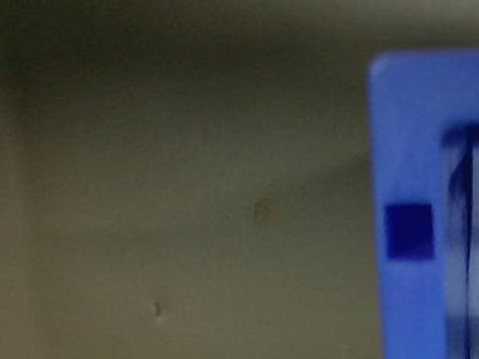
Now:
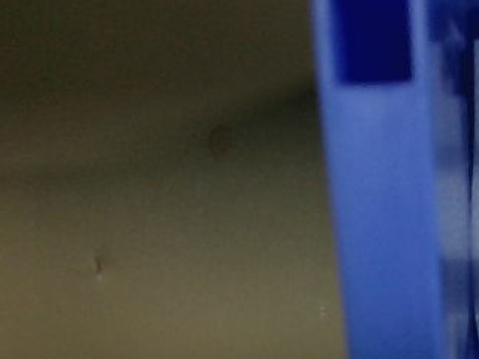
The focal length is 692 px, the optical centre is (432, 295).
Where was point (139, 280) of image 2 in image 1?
[192, 322]
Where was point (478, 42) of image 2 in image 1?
[475, 150]
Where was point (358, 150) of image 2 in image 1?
[405, 301]
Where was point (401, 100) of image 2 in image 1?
[427, 271]
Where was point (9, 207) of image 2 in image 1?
[84, 261]
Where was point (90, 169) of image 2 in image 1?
[154, 232]
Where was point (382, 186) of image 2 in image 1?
[418, 321]
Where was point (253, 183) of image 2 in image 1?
[289, 245]
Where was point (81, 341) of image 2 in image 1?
out of view
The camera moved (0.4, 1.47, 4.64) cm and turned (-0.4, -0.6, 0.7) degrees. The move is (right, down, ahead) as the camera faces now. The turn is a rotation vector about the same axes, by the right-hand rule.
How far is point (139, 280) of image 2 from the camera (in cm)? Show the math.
In image 1: (192, 322)
Lens distortion: small
Corrected for the turn = (192, 322) rotated by (0.4, 0.6, -0.7) degrees = (200, 320)
Parallax in x = 200 - 139 = 61 px
Pixels from centre = 200 - 432 = -232 px
Depth = (focal length · move right - pixels from centre · move ahead) / parallax = (692 · 0.4 - (-232) · 4.64) / 61 = (276.8 - (-1076.48)) / 61 = 1353.28 / 61 = 22.2 cm
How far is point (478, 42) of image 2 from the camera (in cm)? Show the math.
In image 1: (475, 150)
Lens distortion: small
Corrected for the turn = (475, 150) rotated by (0.4, 0.6, -0.7) degrees = (481, 144)
Parallax in y = 144 - 42 = 102 px
Pixels from centre = 144 - 295 = -151 px
Depth = (focal length · move down - pixels from centre · move ahead) / parallax = (692 · 1.47 - (-151) · 4.64) / 102 = (1017.24 - (-700.64)) / 102 = 1717.88 / 102 = 16.8 cm
